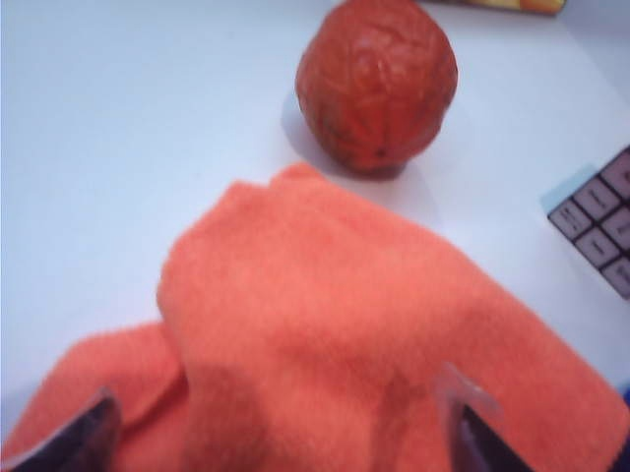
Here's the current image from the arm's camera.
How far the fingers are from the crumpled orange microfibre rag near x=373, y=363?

About 1.5 in.

